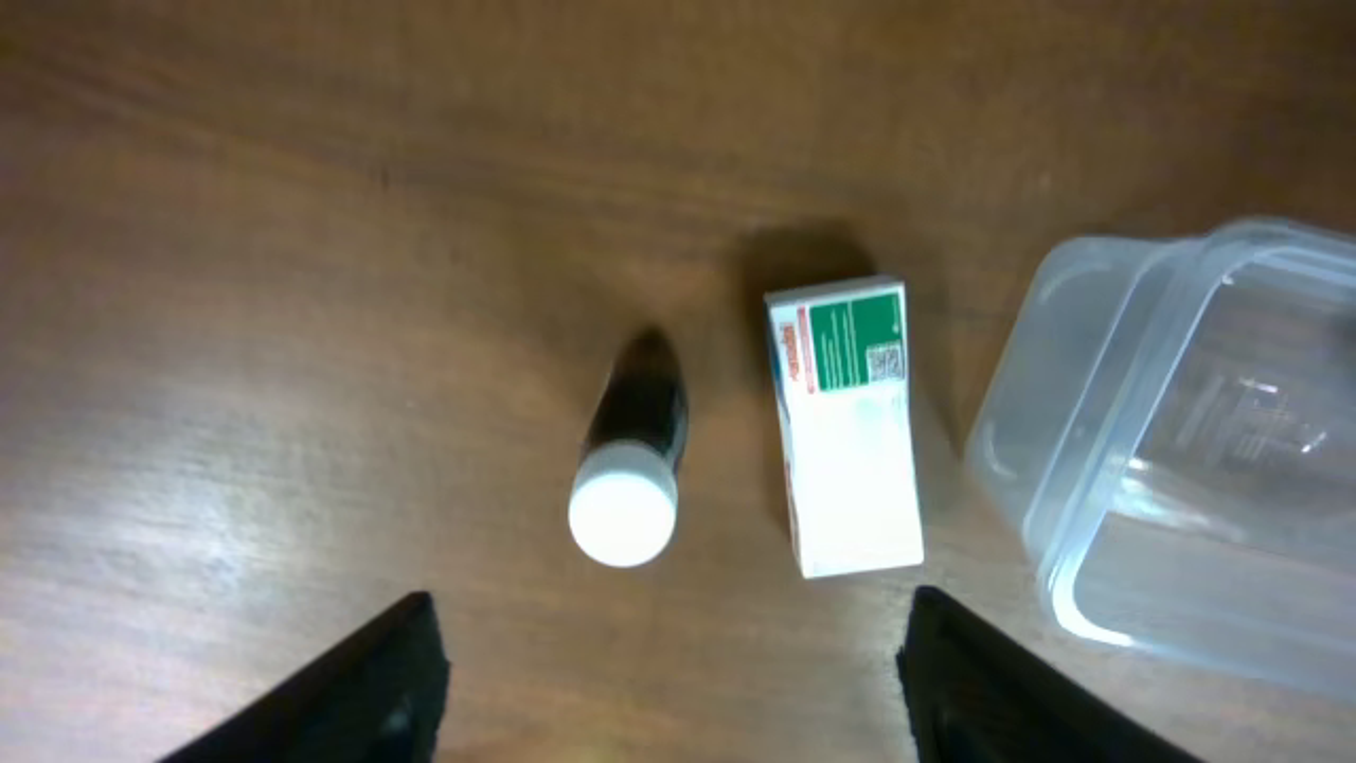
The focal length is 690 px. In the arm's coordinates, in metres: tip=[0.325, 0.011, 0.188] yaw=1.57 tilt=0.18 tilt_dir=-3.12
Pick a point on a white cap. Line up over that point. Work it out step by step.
White cap: at (623, 497)
Where the gripper would land: (682, 334)
Offset right in the image ≈ -0.015 m
Offset up in the image ≈ -0.022 m
Image right, in the arm's axes = (cos(yaw), sin(yaw)) = (cos(1.57), sin(1.57)) = (0.001, 1.000)
Image up, in the arm's axes = (-sin(yaw), cos(yaw)) = (-1.000, 0.001)
Move = offset right × image right + offset up × image up = -0.015 × (0.001, 1.000) + (-0.022) × (-1.000, 0.001) = (0.022, -0.015) m
Target = tip + move = (0.325, 0.011) + (0.022, -0.015) = (0.347, -0.004) m
Distance to move = √(0.022² + (-0.015)²) = 0.027 m
Already lined up (within 0.02 m)? 0.027 ≥ 0.02, so no
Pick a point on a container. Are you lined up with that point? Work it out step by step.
Container: at (1160, 452)
Where the gripper would land: (682, 334)
Offset right in the image ≈ 0.213 m
Offset up in the image ≈ -0.052 m
Image right, in the arm's axes = (cos(yaw), sin(yaw)) = (cos(1.57), sin(1.57)) = (0.001, 1.000)
Image up, in the arm's axes = (-sin(yaw), cos(yaw)) = (-1.000, 0.001)
Move = offset right × image right + offset up × image up = 0.213 × (0.001, 1.000) + (-0.052) × (-1.000, 0.001) = (0.052, 0.213) m
Target = tip + move = (0.325, 0.011) + (0.052, 0.213) = (0.377, 0.224) m
Distance to move = √(0.052² + 0.213²) = 0.219 m
Lined up (within 0.02 m)? 0.219 ≥ 0.02, so no
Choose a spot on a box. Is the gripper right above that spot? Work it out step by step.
Box: at (835, 321)
Where the gripper would land: (682, 334)
Offset right in the image ≈ 0.057 m
Offset up in the image ≈ 0.011 m
Image right, in the arm's axes = (cos(yaw), sin(yaw)) = (cos(1.57), sin(1.57)) = (0.001, 1.000)
Image up, in the arm's axes = (-sin(yaw), cos(yaw)) = (-1.000, 0.001)
Move = offset right × image right + offset up × image up = 0.057 × (0.001, 1.000) + 0.011 × (-1.000, 0.001) = (-0.011, 0.057) m
Target = tip + move = (0.325, 0.011) + (-0.011, 0.057) = (0.314, 0.068) m
Distance to move = √((-0.011)² + 0.057²) = 0.058 m
Lined up (within 0.02 m)? 0.058 ≥ 0.02, so no
